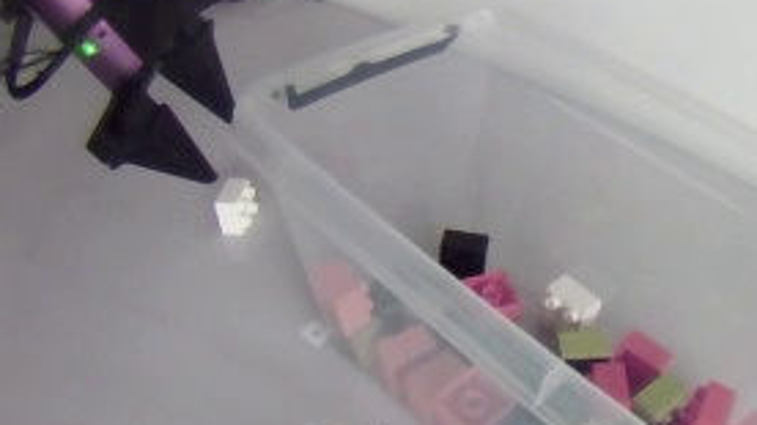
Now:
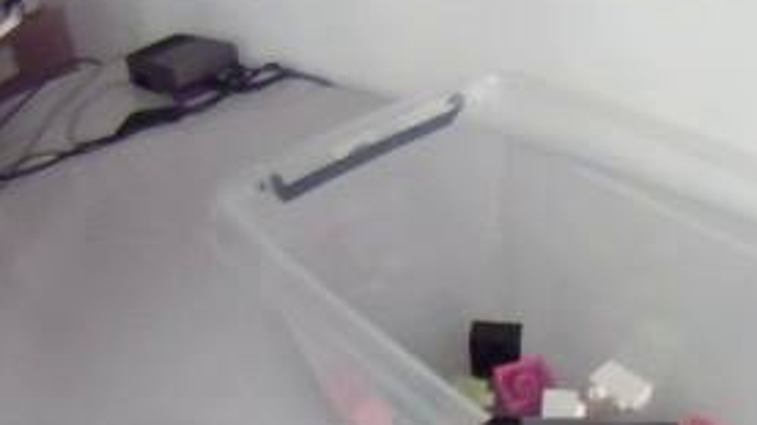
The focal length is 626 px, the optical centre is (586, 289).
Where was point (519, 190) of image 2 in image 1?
[498, 116]
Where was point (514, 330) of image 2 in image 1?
[482, 240]
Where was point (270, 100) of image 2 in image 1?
[258, 9]
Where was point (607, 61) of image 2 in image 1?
[587, 3]
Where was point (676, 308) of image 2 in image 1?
[628, 233]
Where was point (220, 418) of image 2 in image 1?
[204, 307]
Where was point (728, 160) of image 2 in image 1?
[686, 108]
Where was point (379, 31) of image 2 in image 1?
out of view
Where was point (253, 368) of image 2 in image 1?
[236, 263]
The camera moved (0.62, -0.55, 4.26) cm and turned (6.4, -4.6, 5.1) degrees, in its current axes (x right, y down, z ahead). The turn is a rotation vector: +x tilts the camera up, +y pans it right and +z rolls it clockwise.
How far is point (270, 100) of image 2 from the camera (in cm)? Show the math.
Same point in image 1: (258, 9)
Lens distortion: too large to triangulate
Depth ≈ 75.0 cm
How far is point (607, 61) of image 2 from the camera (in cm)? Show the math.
Same point in image 1: (587, 3)
Lens distortion: too large to triangulate
Depth ≈ 56.1 cm
